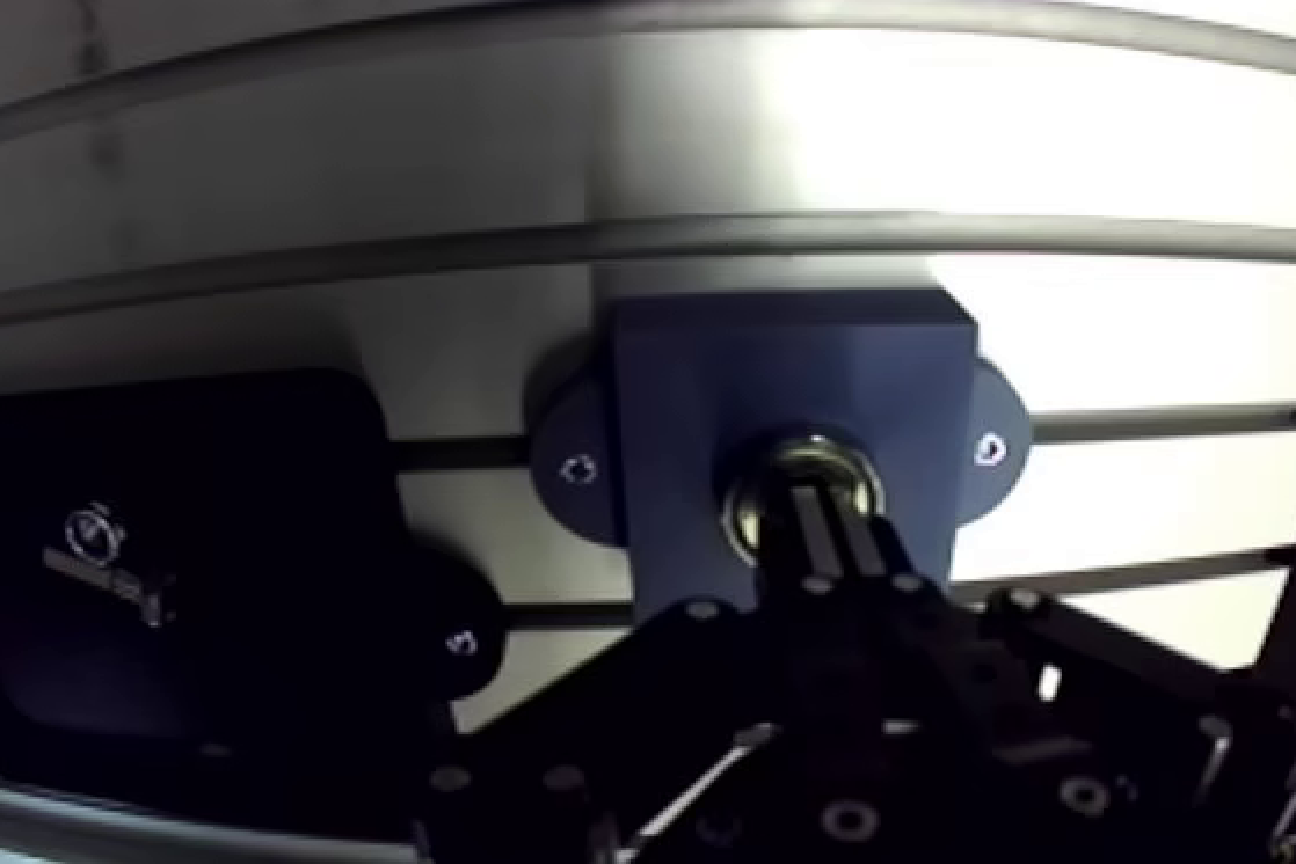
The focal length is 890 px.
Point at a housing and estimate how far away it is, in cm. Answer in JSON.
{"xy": [682, 399], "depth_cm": 17.9}
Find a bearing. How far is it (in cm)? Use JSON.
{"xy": [803, 485], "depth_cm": 17.7}
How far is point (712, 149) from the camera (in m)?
0.181
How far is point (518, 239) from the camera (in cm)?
19.6
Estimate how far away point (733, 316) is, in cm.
18.0
